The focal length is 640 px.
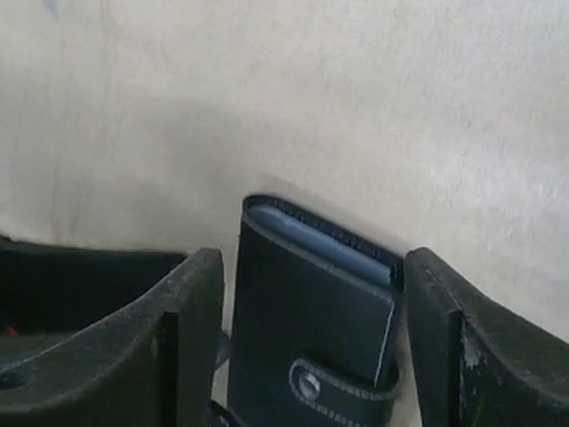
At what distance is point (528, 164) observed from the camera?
0.182m

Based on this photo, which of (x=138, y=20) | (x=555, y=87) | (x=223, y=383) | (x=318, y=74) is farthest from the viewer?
(x=223, y=383)

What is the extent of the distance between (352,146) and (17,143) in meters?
0.258

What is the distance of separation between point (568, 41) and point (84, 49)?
0.780 feet

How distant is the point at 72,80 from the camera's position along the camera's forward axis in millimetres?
337

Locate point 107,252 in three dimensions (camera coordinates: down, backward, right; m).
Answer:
(0.018, -0.295, -0.080)

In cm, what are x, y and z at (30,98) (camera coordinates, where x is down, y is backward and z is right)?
(-6.6, -37.5, -14.6)

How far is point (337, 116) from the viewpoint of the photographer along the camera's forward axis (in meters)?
0.225

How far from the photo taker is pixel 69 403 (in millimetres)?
64

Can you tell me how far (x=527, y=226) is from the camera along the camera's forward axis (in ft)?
0.617

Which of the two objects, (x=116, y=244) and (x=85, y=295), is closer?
(x=85, y=295)

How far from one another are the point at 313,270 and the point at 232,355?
0.239ft

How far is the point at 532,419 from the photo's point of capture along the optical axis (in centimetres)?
6.1

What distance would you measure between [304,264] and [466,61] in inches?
3.63

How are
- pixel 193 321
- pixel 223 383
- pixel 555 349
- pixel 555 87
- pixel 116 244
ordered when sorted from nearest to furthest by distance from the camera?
pixel 555 349 < pixel 193 321 < pixel 555 87 < pixel 223 383 < pixel 116 244

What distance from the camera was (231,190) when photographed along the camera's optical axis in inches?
10.84

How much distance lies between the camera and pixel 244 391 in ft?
0.930

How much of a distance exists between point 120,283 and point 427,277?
0.203 meters

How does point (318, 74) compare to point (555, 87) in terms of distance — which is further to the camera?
point (318, 74)

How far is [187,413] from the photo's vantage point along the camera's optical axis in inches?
4.30

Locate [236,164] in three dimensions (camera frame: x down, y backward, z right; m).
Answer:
(-0.021, -0.269, -0.020)

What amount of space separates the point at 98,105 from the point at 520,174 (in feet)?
0.722

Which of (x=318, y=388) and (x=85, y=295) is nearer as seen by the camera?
(x=318, y=388)
